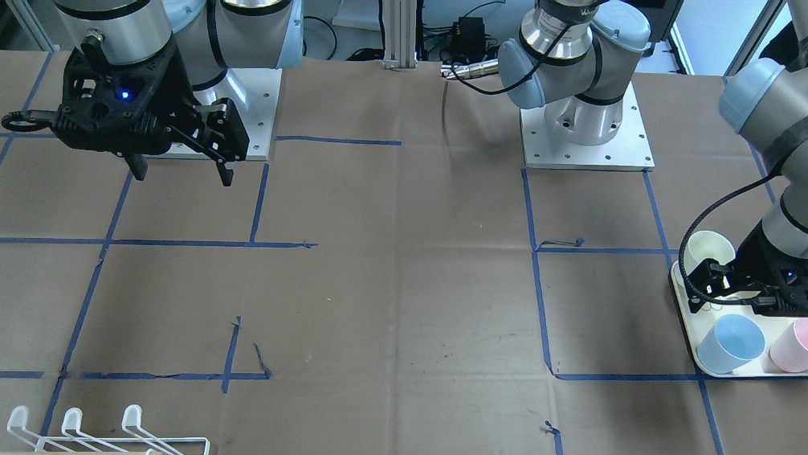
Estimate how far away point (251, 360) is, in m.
0.857
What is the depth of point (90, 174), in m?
1.022
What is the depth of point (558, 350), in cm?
89.2
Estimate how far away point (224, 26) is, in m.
0.909
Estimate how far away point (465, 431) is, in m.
0.819
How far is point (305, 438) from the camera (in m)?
0.801
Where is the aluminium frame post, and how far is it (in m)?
(399, 16), 1.090 m
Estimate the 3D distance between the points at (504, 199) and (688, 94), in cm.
51.9
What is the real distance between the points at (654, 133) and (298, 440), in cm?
90.4
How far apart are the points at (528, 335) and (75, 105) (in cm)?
66.6
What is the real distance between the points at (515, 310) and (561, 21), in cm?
44.3
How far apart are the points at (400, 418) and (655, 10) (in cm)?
193.5
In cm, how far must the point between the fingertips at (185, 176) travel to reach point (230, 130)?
11.0
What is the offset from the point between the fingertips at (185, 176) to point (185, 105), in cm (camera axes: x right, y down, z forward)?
4.6, -4.4, -9.9
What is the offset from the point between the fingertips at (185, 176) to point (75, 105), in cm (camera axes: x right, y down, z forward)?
-0.4, -1.8, -17.7
